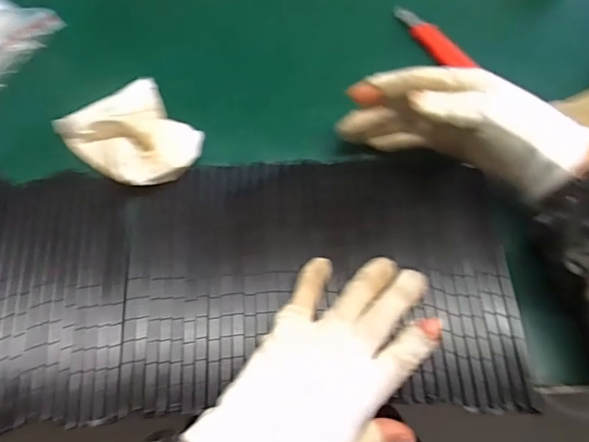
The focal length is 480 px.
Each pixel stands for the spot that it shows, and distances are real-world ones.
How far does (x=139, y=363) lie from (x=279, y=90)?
240mm

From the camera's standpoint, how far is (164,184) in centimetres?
35.7

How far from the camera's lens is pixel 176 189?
14.01 inches

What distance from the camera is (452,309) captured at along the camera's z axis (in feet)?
1.09

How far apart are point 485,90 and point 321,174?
12.6 centimetres

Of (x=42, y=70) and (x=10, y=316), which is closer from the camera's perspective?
(x=10, y=316)

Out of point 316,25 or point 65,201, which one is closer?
point 65,201

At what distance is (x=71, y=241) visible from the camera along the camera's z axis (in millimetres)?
340

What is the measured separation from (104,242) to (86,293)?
38 millimetres

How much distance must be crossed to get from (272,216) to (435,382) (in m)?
0.16

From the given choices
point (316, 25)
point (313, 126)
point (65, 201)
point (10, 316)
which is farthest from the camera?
point (316, 25)

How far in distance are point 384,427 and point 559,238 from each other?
0.508 feet

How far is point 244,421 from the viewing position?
26.3 cm

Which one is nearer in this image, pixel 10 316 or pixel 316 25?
pixel 10 316

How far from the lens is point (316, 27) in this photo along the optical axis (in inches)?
16.78

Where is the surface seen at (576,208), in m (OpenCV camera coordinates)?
(0.166, -0.008, 0.293)

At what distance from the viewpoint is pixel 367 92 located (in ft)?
1.08

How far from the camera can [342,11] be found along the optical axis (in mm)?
433

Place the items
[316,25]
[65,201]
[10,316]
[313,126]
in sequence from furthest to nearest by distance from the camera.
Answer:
[316,25] → [313,126] → [65,201] → [10,316]

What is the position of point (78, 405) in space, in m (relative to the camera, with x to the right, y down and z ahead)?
(-0.135, 0.115, 0.297)

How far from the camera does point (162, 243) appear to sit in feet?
1.12

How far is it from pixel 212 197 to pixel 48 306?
0.13 m

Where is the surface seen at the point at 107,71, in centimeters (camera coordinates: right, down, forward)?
(-16.2, -12.9, 40.6)
